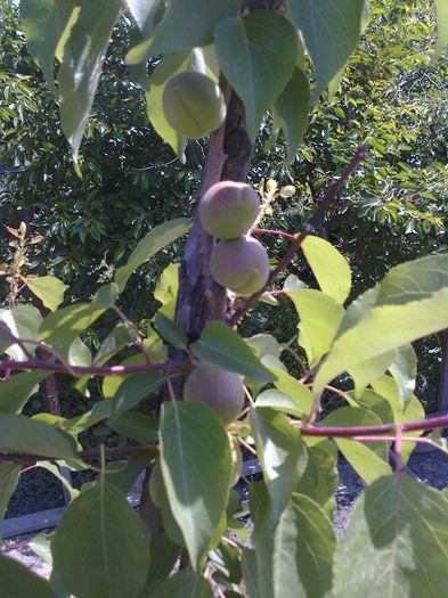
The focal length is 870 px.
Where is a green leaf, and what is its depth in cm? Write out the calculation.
Pixel: (195, 472)
Edges: (189, 402), (200, 567)
Size in pixels = √((200 - 189)² + (567 - 402)²) = 165 px
True size ≈ 8.9 cm
Distance from the camera = focal length · true size / size in pixels = 870 · 8.9 / 165 = 46.9 cm
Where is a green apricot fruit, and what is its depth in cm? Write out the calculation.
Pixel: (193, 104)
Edges: (174, 75), (211, 131)
Size in pixels = √((211 - 174)² + (131 - 75)²) = 67 px
True size ≈ 4.2 cm
Distance from the camera = focal length · true size / size in pixels = 870 · 4.2 / 67 = 54.5 cm
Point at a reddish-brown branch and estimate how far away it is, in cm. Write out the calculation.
Pixel: (304, 232)
Edges: (234, 324), (366, 146)
Size in pixels = √((366 - 234)² + (324 - 146)²) = 222 px
True size ≈ 12.2 cm
Distance from the camera = focal length · true size / size in pixels = 870 · 12.2 / 222 = 47.8 cm
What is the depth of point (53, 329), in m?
0.558
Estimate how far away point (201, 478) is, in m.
0.461
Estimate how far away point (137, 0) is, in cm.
51.7
